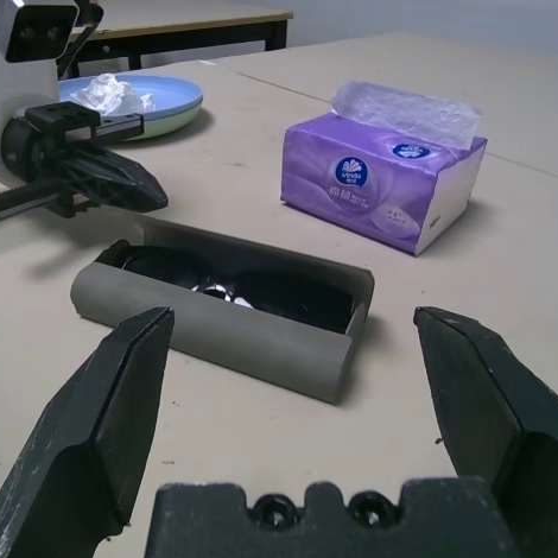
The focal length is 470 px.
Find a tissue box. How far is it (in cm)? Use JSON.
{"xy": [391, 186], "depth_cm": 31.1}
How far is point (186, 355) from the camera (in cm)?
24.6
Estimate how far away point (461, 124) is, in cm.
31.1
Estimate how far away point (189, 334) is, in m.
0.24
